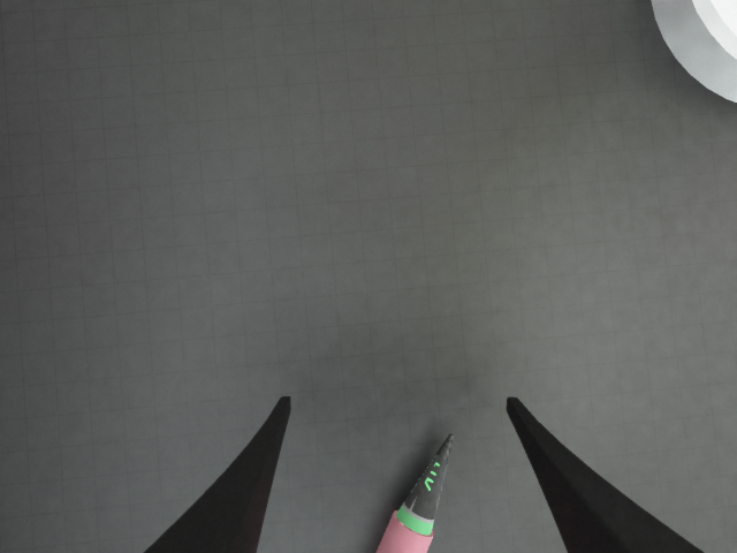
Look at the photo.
(1) Where along the depth axis is the surface at (343, 250), counting from the camera?
1: 10.1 cm
2: 5.9 cm
3: 28.8 cm
4: 17.0 cm
Solution: 4
(2) At what distance from the camera does the surface at (730, 456) appear?
1: 17.2 cm
2: 30.2 cm
Solution: 1
(3) depth from camera for the surface at (689, 332)
1: 17.3 cm
2: 37.7 cm
3: 82.0 cm
Solution: 1
(4) is the camera less than 8 cm away from the surface at (479, 401)
1: No
2: Yes
Solution: 1
(5) Could you tell me how far apart the surface at (689, 332) and the surface at (301, 205) really are?
1: 7.4 cm
2: 14.1 cm
Solution: 2
